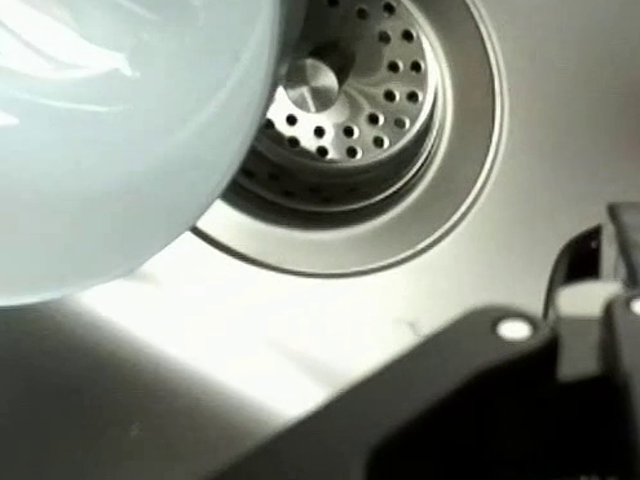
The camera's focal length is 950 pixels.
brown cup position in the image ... Not visible
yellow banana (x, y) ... Not in frame
